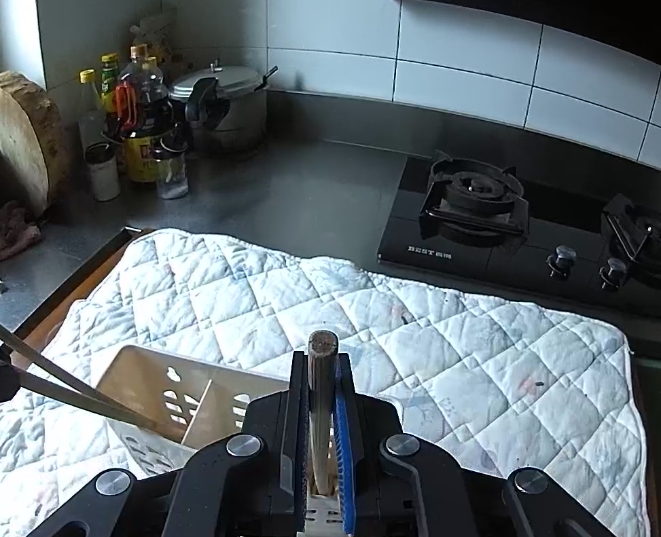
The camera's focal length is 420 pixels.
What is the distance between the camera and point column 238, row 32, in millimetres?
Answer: 931 millimetres
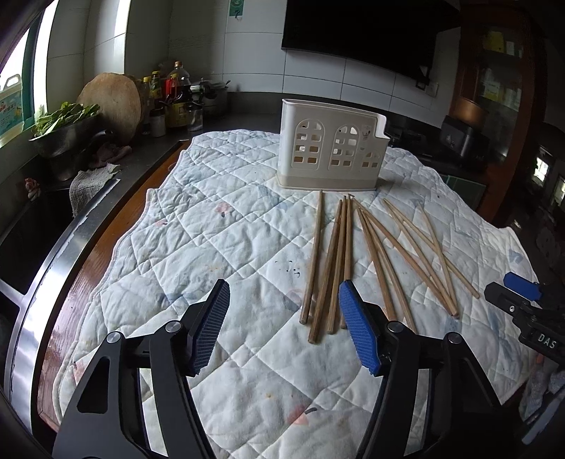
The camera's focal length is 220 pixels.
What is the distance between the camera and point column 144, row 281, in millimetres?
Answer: 193 millimetres
